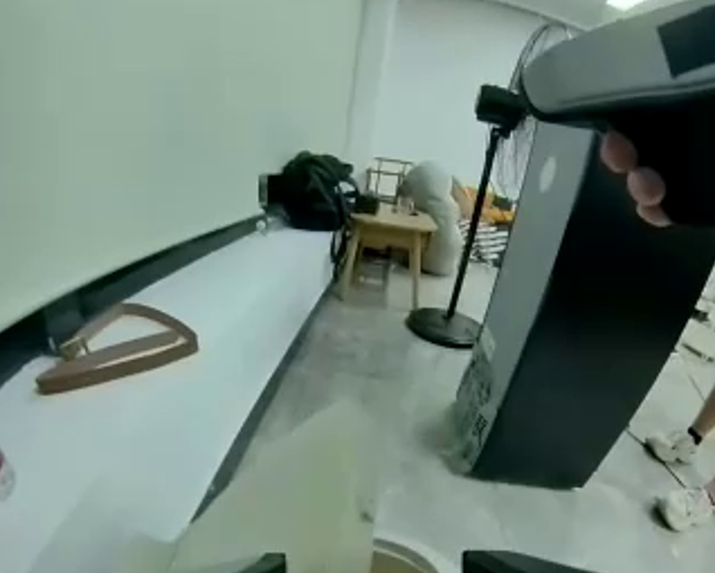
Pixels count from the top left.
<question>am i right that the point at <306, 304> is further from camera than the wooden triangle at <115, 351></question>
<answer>yes</answer>
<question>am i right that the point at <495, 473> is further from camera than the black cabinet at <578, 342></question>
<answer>yes</answer>
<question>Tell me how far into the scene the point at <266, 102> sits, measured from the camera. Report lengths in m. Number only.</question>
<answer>1.161</answer>
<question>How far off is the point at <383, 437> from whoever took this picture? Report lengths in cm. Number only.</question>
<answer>93.4</answer>
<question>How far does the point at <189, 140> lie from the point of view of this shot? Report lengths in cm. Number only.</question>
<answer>76.0</answer>
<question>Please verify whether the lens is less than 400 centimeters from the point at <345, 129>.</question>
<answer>yes</answer>
